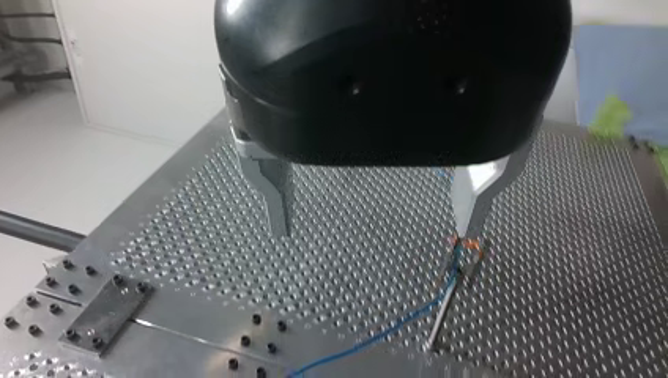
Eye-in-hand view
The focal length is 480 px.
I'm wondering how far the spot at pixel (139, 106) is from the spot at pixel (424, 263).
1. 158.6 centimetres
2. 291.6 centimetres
1

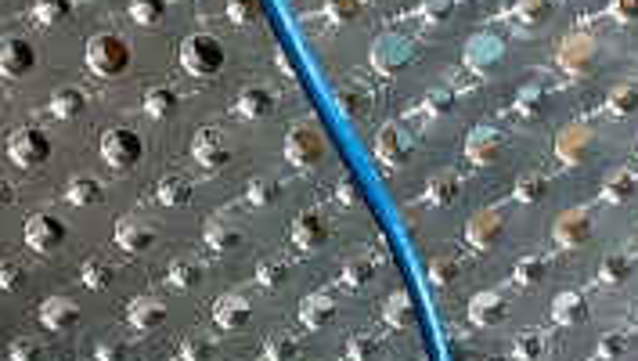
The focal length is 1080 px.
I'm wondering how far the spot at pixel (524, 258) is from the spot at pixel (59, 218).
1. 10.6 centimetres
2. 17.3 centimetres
1

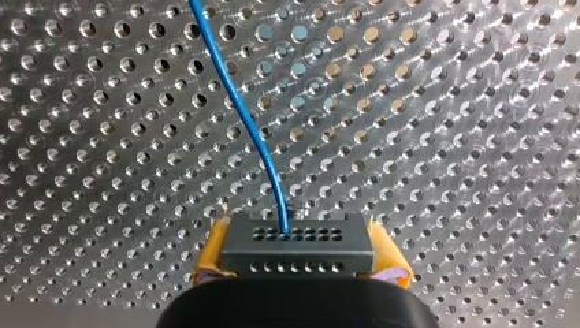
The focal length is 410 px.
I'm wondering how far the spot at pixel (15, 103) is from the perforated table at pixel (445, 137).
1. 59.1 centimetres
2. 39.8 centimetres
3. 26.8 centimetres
3

